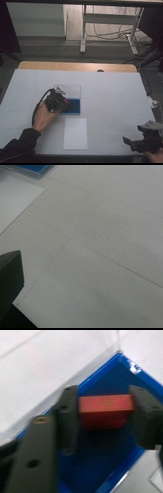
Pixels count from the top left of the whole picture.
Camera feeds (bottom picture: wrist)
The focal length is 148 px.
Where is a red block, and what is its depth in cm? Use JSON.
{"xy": [105, 411], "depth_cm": 9.5}
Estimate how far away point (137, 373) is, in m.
0.15
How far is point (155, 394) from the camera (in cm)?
14.1
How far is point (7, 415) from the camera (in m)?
0.14
